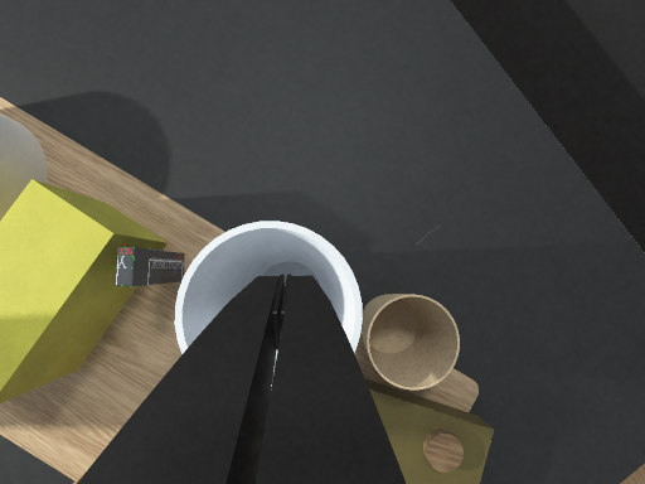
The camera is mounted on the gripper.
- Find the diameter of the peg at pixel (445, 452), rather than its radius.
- 24 mm
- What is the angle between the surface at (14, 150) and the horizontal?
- 90 deg
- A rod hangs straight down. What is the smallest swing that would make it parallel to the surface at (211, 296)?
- 6 deg
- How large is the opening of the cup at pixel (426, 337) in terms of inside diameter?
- 50 mm
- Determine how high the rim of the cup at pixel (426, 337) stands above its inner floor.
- 57 mm
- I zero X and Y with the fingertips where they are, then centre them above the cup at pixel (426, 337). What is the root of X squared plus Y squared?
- 73 mm
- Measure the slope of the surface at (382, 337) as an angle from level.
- 0 deg
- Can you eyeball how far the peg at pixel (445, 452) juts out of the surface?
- 6 mm
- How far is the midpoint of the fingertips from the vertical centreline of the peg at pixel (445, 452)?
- 145 mm
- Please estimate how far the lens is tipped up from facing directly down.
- 5 deg
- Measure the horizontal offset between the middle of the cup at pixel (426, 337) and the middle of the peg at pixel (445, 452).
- 82 mm
